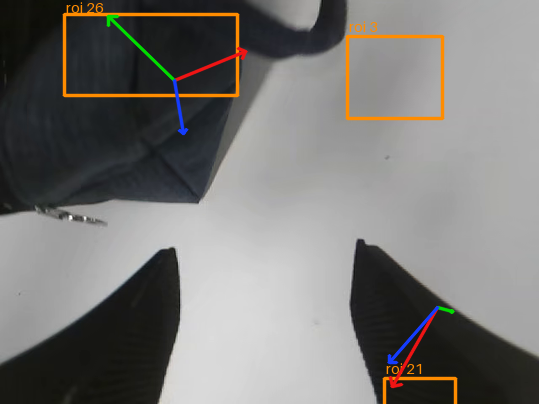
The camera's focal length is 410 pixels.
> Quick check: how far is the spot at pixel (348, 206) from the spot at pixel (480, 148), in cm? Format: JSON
{"value_cm": 10.6}
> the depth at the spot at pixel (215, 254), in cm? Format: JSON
{"value_cm": 30.4}
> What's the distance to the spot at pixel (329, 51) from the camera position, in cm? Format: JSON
{"value_cm": 31.7}
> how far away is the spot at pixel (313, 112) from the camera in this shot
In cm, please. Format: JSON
{"value_cm": 31.3}
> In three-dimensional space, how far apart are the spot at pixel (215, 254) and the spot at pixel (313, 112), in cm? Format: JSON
{"value_cm": 12.9}
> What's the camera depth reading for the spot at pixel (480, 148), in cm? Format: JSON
{"value_cm": 30.7}
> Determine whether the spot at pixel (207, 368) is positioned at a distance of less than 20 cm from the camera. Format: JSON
{"value": false}
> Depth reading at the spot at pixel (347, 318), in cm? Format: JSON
{"value_cm": 29.7}
